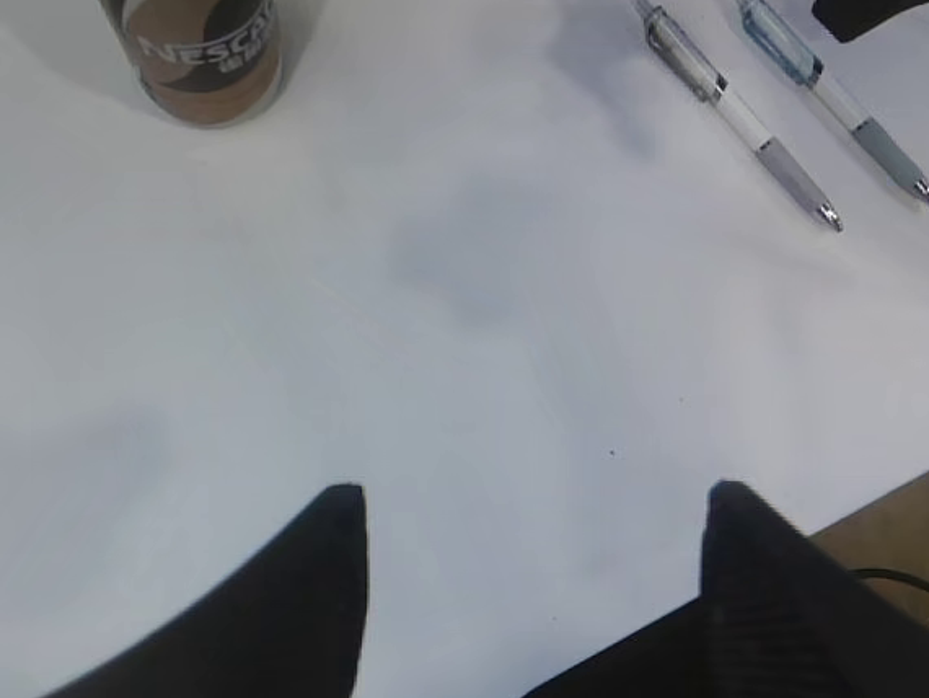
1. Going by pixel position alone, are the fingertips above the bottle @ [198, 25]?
No.
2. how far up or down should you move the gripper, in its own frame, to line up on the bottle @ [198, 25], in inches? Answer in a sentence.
The gripper's vertical error to the bottle @ [198, 25], expressed in its own frame, is 2.8 inches up.
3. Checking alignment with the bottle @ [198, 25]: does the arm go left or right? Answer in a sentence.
With the gripper as reference, the bottle @ [198, 25] sits to the left.
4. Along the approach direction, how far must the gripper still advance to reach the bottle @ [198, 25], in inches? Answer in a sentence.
Measured along the approach axis, the fingertips are short of the bottle @ [198, 25] by 7.2 inches.
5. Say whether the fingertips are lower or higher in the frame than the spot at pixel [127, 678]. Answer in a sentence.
In the frame, the fingertips appear higher than the spot at pixel [127, 678].
